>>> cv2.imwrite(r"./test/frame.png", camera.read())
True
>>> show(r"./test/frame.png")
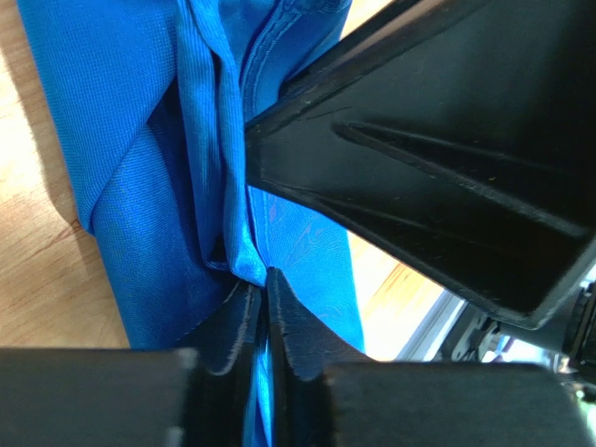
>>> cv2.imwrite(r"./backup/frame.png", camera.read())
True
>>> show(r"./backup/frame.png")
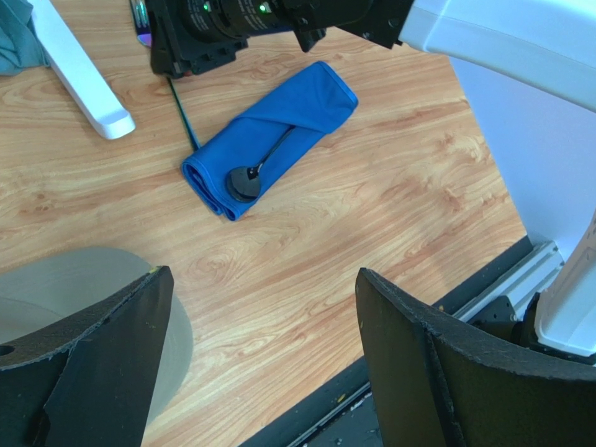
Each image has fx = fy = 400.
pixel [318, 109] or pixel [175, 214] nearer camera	pixel [175, 214]
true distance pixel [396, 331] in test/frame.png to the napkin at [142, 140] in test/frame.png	219 millimeters
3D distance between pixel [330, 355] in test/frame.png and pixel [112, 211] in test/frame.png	65 millimeters
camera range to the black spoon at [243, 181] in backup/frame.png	423 millimeters
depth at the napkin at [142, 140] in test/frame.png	103 millimeters
